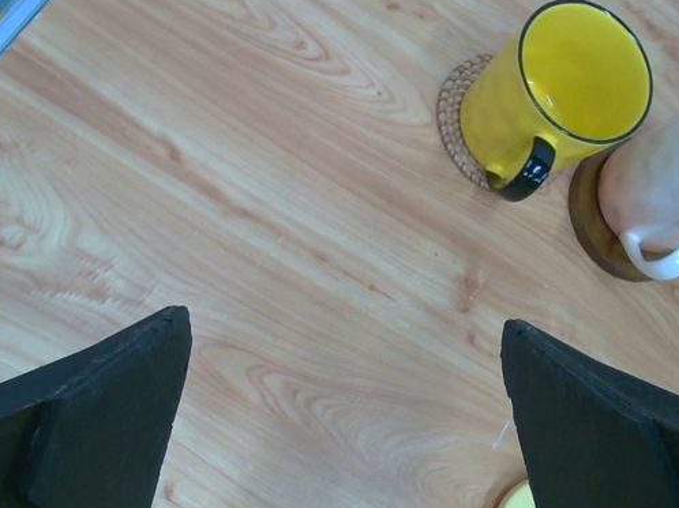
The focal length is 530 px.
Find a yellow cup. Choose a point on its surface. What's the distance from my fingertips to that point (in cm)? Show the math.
Where the fingertips would meet: at (343, 327), depth ~ 14.9 cm
Yellow cup: at (566, 91), depth ~ 36.6 cm
Ahead = object depth - fingertip depth = 36.6 - 14.9 = 21.7 cm
Right of the fingertips ~ 15.3 cm
Down from the fingertips ~ -13.6 cm
Total distance = sqrt(ahead**2 + right**2 + down**2) = sqrt(21.7**2 + 15.3**2 + (-13.6)**2) = 29.8 cm
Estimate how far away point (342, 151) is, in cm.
35.4
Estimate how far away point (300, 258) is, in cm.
33.5
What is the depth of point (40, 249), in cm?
29.8
